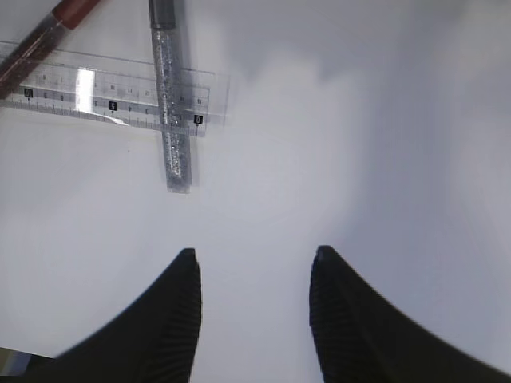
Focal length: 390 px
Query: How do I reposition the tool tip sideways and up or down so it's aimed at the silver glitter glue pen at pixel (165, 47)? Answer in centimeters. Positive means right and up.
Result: (-4.6, 4.8)
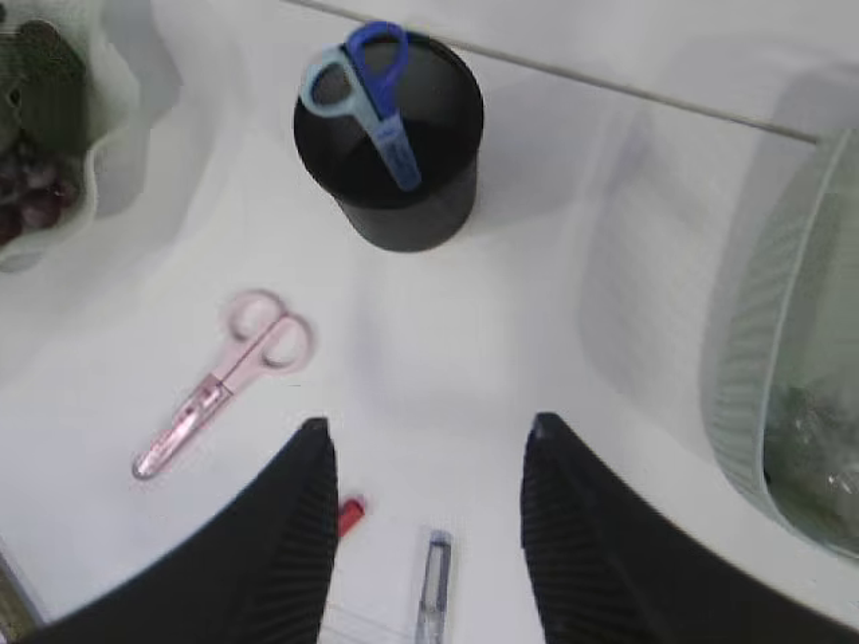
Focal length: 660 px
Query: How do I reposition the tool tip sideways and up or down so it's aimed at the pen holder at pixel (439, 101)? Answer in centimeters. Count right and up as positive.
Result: (1.1, 2.6)
